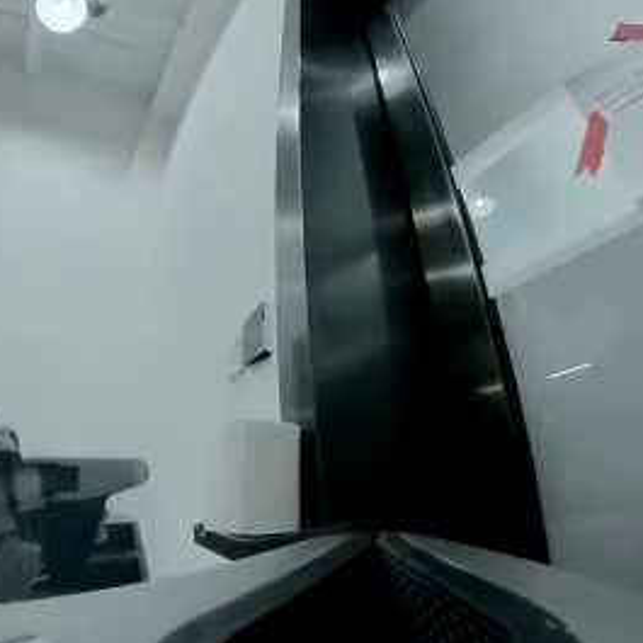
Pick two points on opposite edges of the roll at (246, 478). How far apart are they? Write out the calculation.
Real span ≈ 7.9 cm
Opposite edges: (212, 478), (299, 478)
Span in pixels = 299 − 212 = 87 px
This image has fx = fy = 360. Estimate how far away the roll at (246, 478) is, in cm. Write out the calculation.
Depth = focal length × real span / span in pixels = 360 × 7.9 / 87 = 32.7 cm
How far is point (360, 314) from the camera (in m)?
0.446
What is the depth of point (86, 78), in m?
3.284
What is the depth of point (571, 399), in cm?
38.5
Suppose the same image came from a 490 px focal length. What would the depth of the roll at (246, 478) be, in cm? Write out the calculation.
Depth = focal length × real span / span in pixels = 490 × 7.9 / 87 = 44.5 cm
